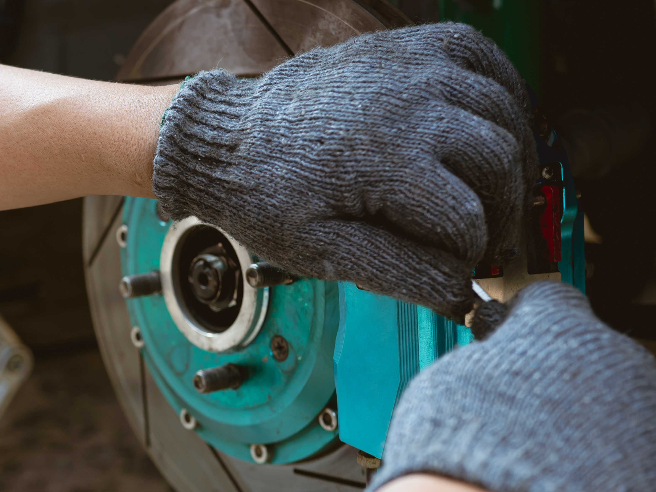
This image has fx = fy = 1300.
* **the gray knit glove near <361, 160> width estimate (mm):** 114
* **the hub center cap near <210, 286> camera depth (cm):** 75.7
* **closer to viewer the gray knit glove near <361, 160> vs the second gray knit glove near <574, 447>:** second gray knit glove
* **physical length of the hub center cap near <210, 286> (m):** 0.082
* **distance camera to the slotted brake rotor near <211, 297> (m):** 0.761
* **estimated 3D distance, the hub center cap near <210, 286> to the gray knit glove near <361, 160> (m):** 0.193
